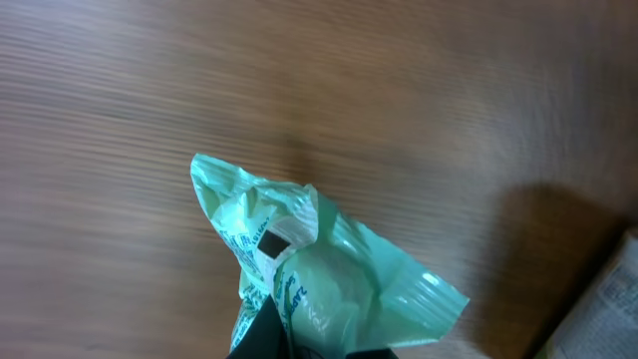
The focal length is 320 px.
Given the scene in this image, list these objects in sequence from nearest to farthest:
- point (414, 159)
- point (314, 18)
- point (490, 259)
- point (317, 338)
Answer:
1. point (317, 338)
2. point (314, 18)
3. point (414, 159)
4. point (490, 259)

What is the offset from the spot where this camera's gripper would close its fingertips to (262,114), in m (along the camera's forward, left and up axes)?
(0.032, 0.021, 0.060)

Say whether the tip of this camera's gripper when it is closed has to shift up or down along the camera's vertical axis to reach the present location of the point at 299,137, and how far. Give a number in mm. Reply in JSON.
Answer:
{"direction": "up", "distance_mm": 52}

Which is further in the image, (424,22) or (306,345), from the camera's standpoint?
(424,22)

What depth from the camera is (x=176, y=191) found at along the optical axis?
13.8cm

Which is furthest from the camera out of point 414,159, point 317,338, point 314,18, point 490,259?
point 490,259

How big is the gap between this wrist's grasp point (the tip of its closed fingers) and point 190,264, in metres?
0.083

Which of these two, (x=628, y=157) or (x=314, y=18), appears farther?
(x=628, y=157)

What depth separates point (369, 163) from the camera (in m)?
0.135

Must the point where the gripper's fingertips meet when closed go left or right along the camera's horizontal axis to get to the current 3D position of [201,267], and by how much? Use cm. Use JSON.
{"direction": "left", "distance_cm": 5.4}

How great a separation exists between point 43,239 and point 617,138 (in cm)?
25.4

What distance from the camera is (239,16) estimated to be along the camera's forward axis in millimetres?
113

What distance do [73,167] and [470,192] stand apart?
0.169m

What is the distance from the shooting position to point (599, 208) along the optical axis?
0.146m

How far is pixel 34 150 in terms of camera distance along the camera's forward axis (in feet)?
0.426

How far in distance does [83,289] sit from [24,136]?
0.078 m

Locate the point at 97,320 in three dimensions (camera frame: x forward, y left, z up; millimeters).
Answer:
(166, 113, -74)

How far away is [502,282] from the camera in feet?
0.529

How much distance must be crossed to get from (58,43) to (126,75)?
0.024 metres

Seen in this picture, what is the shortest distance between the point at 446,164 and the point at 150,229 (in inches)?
5.25

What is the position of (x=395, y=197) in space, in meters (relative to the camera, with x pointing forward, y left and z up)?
(0.142, -0.035, -0.008)

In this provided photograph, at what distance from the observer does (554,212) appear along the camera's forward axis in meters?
0.146

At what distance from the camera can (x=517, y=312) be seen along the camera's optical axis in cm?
16.9

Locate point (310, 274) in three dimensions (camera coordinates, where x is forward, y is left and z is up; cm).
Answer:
(7.0, 0.1, -2.1)

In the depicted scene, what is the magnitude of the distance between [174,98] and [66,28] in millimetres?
42

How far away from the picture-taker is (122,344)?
17.3cm

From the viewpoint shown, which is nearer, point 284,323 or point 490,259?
point 284,323
